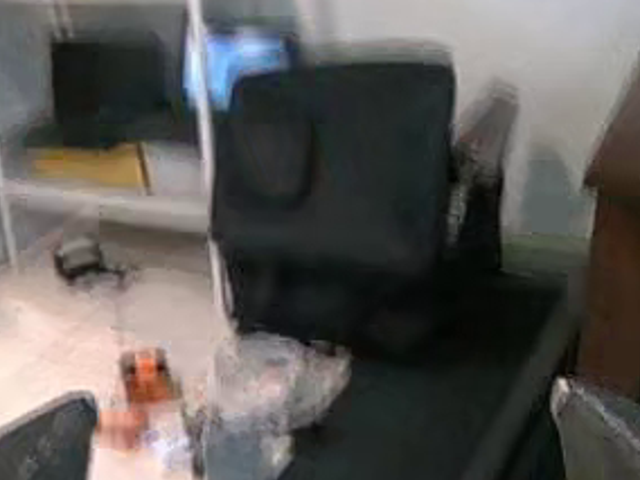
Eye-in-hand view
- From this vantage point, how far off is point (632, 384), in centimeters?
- Around 59 cm.
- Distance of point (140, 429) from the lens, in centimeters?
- Around 131 cm.
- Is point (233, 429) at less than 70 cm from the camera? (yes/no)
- No.
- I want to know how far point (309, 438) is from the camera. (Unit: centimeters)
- Around 127 cm.
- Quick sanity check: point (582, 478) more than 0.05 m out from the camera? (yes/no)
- Yes.
